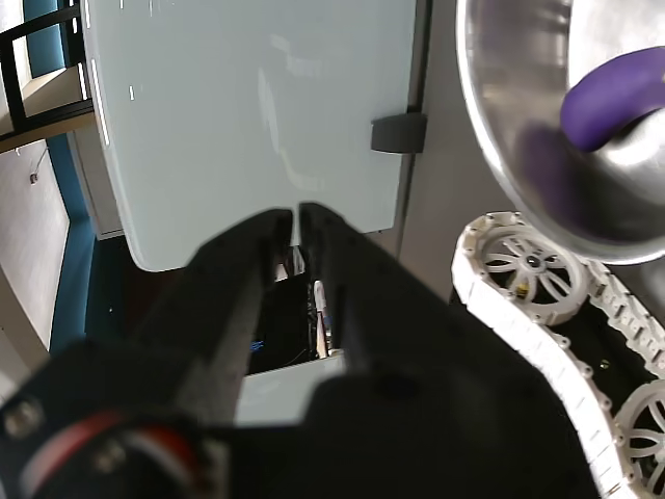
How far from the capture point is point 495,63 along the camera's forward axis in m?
0.27

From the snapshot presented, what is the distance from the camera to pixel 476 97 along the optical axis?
0.27 meters

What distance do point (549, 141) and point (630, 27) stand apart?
112mm

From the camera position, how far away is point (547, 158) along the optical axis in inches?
10.40

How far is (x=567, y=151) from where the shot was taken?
26.9cm

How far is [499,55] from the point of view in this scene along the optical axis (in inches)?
10.39

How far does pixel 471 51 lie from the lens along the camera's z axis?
0.26 meters

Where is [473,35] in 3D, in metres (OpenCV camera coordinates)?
(0.102, -0.145, 0.257)

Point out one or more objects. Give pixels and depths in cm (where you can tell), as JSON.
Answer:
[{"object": "brinjal", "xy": [613, 100]}, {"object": "pan", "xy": [500, 114], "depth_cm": 26.9}]

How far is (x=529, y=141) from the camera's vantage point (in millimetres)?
267

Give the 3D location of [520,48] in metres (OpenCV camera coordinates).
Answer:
(0.140, -0.144, 0.262)

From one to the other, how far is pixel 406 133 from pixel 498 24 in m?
0.26

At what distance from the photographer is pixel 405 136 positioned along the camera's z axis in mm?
511
